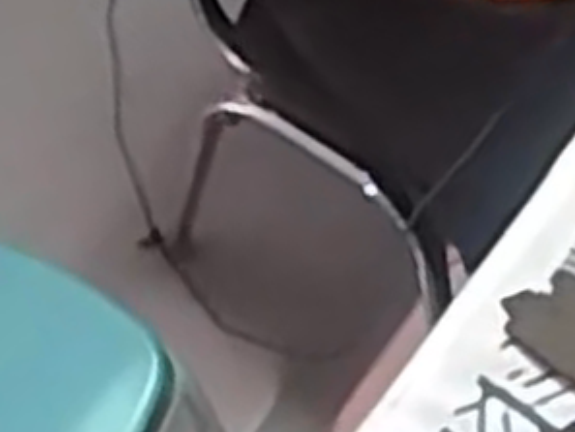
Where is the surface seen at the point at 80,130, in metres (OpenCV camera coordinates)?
(-0.256, -0.106, 1.893)

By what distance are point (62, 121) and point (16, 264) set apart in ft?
2.072

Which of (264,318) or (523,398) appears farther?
(264,318)

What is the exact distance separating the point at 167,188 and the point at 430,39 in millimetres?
598

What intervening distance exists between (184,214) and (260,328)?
0.159 m

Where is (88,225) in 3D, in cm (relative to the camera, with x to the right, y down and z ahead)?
(-23.9, 1.2, 183.6)

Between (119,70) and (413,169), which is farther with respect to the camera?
(119,70)

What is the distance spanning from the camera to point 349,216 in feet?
5.601

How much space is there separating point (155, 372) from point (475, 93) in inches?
13.89

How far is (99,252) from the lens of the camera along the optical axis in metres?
1.808

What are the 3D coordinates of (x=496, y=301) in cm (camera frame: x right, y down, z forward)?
(13.1, 5.3, 93.7)

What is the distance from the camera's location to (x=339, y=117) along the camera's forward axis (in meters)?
1.372

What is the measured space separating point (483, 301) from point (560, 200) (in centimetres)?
8.9

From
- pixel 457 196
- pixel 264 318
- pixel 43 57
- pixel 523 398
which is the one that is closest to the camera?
pixel 523 398

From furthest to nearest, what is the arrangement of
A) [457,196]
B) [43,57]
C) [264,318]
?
[43,57] → [264,318] → [457,196]

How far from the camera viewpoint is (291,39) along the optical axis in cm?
135.4

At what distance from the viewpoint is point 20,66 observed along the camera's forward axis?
6.399 feet

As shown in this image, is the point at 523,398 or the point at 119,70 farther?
the point at 119,70

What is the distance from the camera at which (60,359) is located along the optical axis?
125.1 centimetres

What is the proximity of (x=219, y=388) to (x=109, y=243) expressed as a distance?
23.5cm

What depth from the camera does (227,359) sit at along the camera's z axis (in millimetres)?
1742

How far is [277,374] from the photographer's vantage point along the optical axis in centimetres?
175.4

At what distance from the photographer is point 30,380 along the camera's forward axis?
1.244 meters
